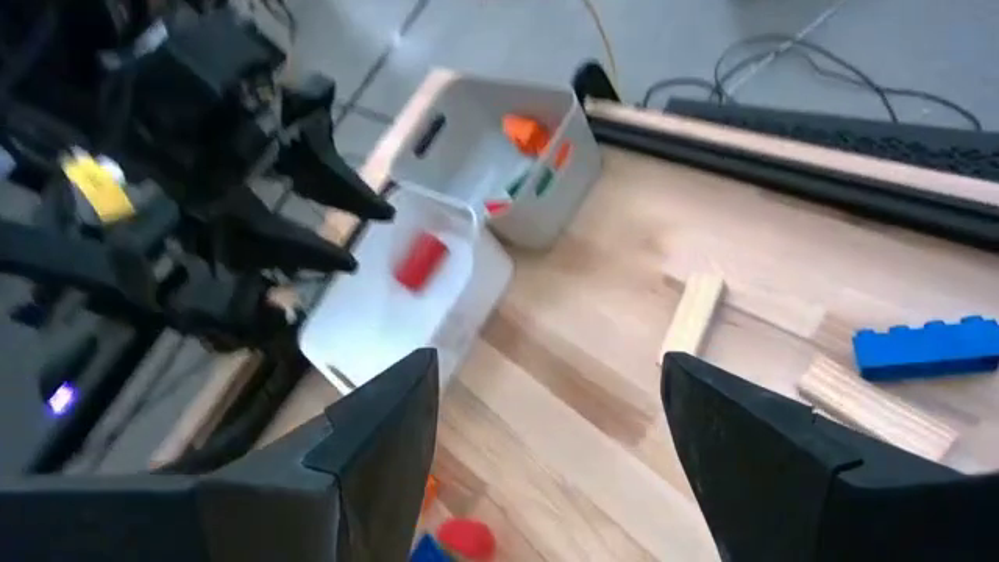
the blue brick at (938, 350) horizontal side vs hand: Right
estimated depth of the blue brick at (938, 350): 0.270 m
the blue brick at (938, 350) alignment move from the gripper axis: Right by 0.221 m / down by 0.072 m
